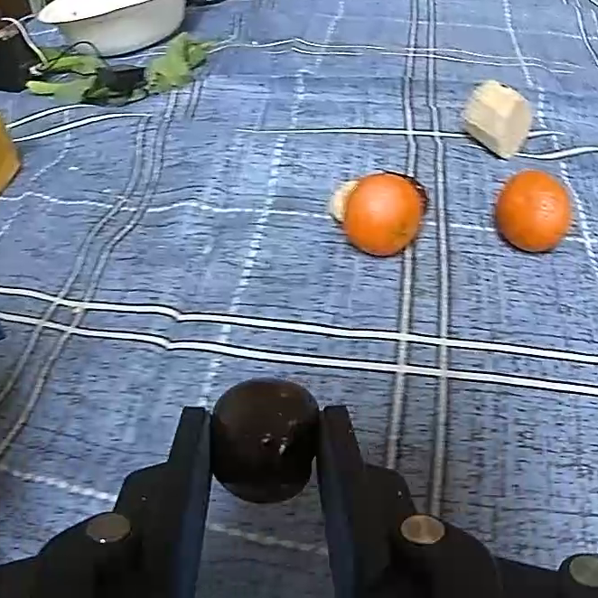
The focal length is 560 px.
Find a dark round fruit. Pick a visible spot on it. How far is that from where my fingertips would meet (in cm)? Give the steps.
Where the fingertips would meet: pixel (263, 439), depth ≈ 12.9 cm
Dark round fruit: pixel (265, 451), depth ≈ 11.0 cm
Forward = object depth − fingertip depth = 11.0 − 12.9 = -1.9 cm
Right of the fingertips ≈ 0.0 cm
Down from the fingertips ≈ -0.3 cm
Total distance = √(forward² + right² + down²) = √((-1.9)² + 0.0² + (-0.3)²) = 1.9 cm
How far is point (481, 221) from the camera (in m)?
0.246
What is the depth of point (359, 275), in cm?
23.3
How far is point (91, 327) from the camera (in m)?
0.233
